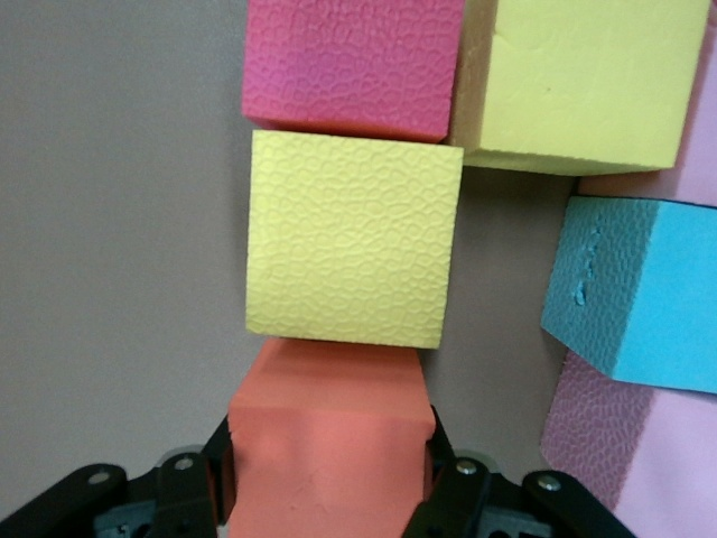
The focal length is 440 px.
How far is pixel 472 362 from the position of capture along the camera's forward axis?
0.200m

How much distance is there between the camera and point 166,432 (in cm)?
20.6

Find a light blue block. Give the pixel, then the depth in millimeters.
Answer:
(639, 291), 135 millimeters

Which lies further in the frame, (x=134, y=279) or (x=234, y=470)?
(x=134, y=279)

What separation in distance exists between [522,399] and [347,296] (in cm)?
12.2

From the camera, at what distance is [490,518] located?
4.08 inches

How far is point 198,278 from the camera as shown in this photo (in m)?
0.192

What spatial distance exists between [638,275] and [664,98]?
0.052m

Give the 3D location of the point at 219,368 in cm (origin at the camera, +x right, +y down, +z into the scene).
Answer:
(-6.6, 4.4, 20.0)

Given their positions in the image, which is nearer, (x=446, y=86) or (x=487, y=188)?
(x=446, y=86)

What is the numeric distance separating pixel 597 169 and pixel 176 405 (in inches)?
7.97

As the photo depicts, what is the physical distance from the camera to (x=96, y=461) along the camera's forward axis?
209 mm

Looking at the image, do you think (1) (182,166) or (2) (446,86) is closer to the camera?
(2) (446,86)

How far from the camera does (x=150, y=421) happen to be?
20.5cm

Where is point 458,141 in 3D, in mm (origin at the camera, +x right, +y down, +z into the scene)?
(32, -43, 142)

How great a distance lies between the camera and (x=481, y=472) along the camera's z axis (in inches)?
4.41

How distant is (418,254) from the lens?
126 millimetres

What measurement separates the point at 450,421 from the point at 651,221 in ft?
0.403

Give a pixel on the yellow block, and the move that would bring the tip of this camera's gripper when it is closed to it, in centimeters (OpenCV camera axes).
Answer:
(352, 252), offset (0.8, -6.8, -3.8)
